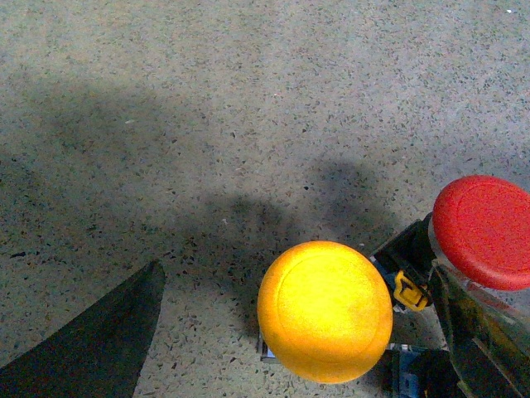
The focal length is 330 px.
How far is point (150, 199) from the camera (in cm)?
17.6
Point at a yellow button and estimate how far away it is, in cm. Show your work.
Location: (325, 306)
Edge pixels: (325, 241), (325, 382)
Size in the image = 382 - 241 = 141 px
Real size: about 3.6 cm
Depth = focal length * real size / size in the image = 330 * 3.6 / 141 = 8.4 cm
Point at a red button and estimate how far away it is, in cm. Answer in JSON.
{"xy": [481, 215], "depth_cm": 10.0}
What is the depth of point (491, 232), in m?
0.098
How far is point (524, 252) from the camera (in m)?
0.095
